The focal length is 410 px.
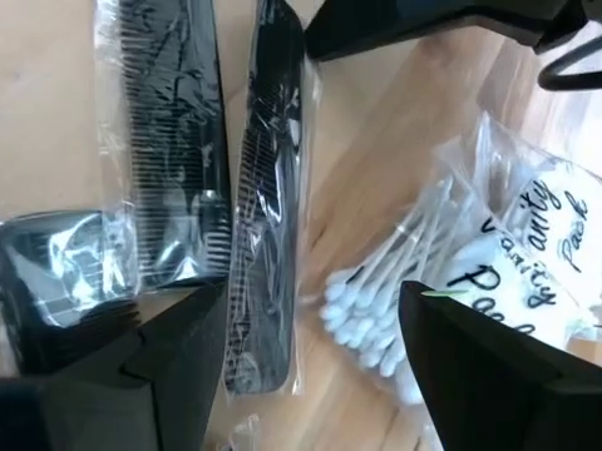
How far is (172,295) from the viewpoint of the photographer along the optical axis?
0.113 metres

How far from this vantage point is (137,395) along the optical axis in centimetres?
5.2

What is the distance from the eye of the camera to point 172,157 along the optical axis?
118 millimetres

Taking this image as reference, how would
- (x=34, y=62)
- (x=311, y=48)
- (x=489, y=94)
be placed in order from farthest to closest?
(x=489, y=94) > (x=311, y=48) > (x=34, y=62)

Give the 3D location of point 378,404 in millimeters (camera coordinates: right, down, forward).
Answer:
(28, 66, 151)

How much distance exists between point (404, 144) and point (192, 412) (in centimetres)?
14.2

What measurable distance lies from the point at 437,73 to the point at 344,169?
3.30 inches

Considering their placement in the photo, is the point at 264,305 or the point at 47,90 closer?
the point at 47,90

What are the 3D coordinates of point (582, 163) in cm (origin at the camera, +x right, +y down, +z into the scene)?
(18.7, -4.1, 28.1)

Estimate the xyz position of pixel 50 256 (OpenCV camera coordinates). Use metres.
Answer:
(-0.061, 0.008, 0.096)

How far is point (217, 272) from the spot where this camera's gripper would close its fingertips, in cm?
3.1

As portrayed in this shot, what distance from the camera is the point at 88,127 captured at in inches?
4.18

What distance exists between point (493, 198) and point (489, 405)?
151mm

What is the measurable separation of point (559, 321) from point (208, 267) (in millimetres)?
136

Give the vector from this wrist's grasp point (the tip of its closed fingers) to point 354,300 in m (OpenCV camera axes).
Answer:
(0.014, 0.007, 0.031)

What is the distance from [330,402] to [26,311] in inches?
3.81

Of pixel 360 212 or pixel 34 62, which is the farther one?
pixel 360 212

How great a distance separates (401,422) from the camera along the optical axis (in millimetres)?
157

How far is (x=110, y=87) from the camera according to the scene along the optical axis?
0.111 metres

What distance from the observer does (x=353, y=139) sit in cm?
16.3

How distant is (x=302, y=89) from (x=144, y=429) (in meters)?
0.126

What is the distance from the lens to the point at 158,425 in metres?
0.059

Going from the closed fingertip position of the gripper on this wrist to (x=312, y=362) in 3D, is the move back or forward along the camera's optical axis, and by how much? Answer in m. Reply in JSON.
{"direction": "forward", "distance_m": 0.027}

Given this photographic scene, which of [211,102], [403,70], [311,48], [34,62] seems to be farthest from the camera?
[403,70]

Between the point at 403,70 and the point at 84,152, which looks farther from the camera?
the point at 403,70

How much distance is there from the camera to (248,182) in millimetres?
131

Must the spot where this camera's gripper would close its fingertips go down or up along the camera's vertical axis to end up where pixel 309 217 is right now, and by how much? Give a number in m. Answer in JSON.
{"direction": "up", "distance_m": 0.022}
